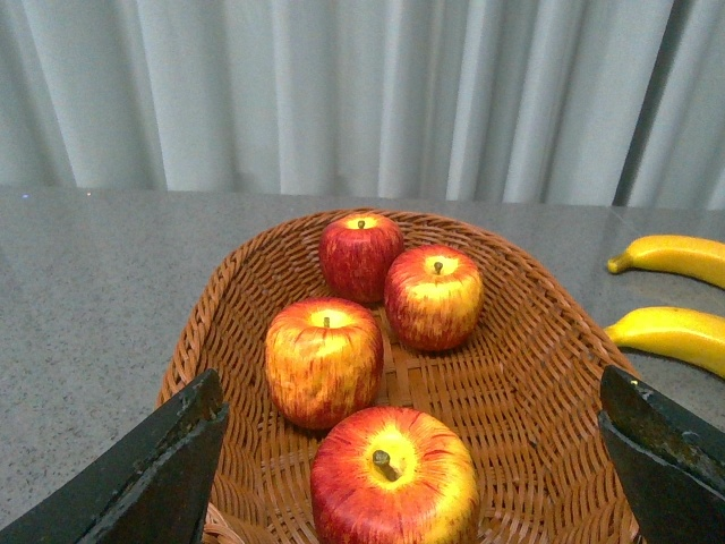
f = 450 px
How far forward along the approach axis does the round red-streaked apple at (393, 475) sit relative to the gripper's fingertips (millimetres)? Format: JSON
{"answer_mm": 34}
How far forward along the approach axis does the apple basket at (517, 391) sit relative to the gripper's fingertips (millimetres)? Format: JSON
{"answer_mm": 141}
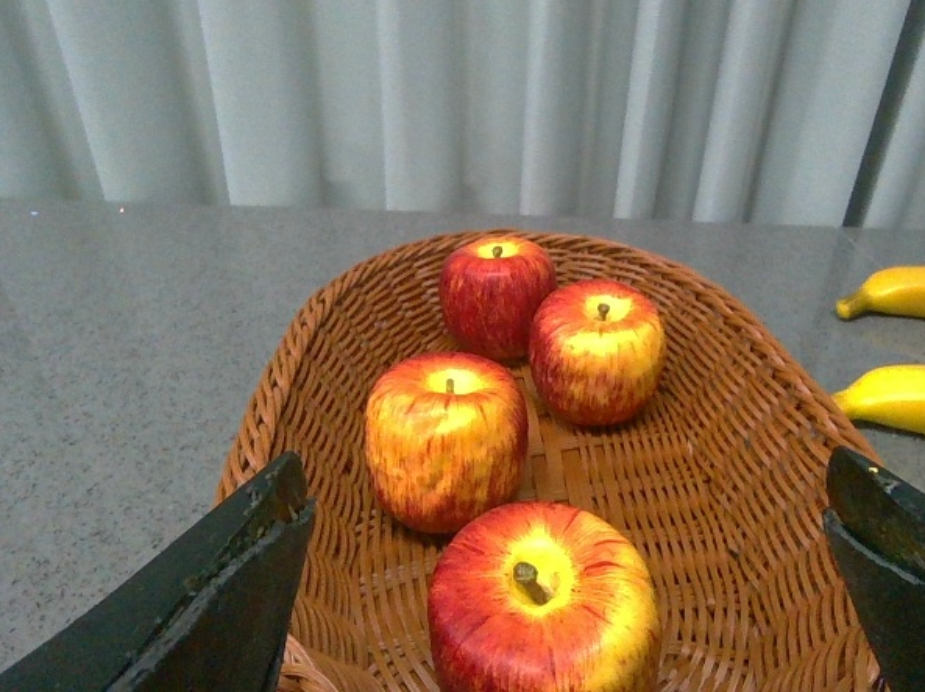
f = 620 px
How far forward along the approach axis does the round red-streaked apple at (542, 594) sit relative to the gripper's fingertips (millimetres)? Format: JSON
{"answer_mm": 34}
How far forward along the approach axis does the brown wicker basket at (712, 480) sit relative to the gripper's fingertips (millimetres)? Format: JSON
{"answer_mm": 142}
